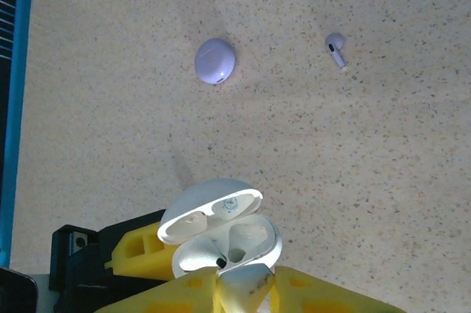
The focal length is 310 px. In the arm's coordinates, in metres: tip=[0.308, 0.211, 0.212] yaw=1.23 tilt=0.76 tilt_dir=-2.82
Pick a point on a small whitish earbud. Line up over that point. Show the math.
Small whitish earbud: at (336, 40)
Where the gripper would land: (245, 283)
Offset right in the picture: about -0.014 m, ignoring height (the point only appears right of the landing spot because of the viewpoint)
Offset up in the picture: about 0.170 m
Picture right, in the arm's axes = (cos(yaw), sin(yaw)) = (cos(1.23), sin(1.23)) = (0.334, 0.942)
Picture up, in the arm's axes = (-sin(yaw), cos(yaw)) = (-0.942, 0.334)
Move = offset right * picture right + offset up * picture up = -0.014 * (0.334, 0.942) + 0.170 * (-0.942, 0.334) = (-0.165, 0.044) m
New position = tip + move = (0.308, 0.211) + (-0.165, 0.044) = (0.143, 0.255) m
Length of the move = sqrt((-0.165)^2 + 0.044^2) = 0.171 m
Already lined up (within 0.02 m)? 0.171 >= 0.02, so no
